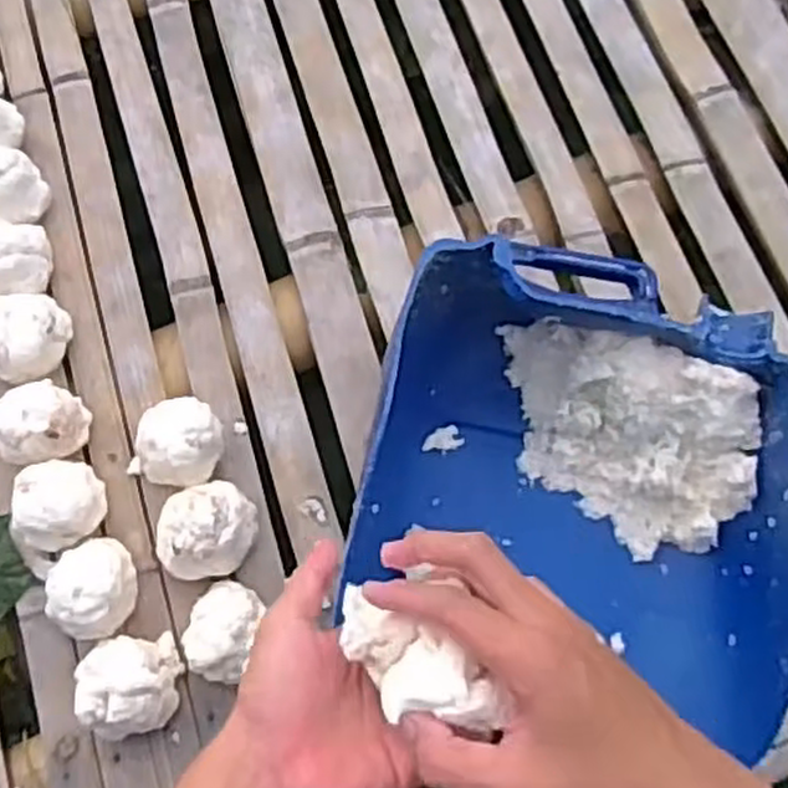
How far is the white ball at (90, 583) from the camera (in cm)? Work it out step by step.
Edges: (91, 539), (90, 642)
Physical span ~ 7.8 cm
Span in the image = sqrt((91 - 90)**2 + (642 - 539)**2) = 103 px
Focal length ~ 900 px
Depth = focal length * physical span / span in the image = 900 * 7.8 / 103 = 68.2 cm
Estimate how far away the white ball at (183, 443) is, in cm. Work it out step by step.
Edges: (134, 443), (225, 443)
Physical span ~ 7.3 cm
Span in the image = 225 - 134 = 91 px
Depth = focal length * physical span / span in the image = 900 * 7.3 / 91 = 72.2 cm
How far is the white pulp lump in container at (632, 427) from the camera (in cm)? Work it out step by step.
Edges: (523, 441), (762, 441)
Physical span ~ 18.2 cm
Span in the image = 762 - 523 = 239 px
Depth = focal length * physical span / span in the image = 900 * 18.2 / 239 = 68.5 cm
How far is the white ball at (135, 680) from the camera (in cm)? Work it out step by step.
Edges: (118, 635), (118, 742)
Physical span ~ 7.8 cm
Span in the image = 742 - 635 = 107 px
Depth = focal length * physical span / span in the image = 900 * 7.8 / 107 = 65.6 cm
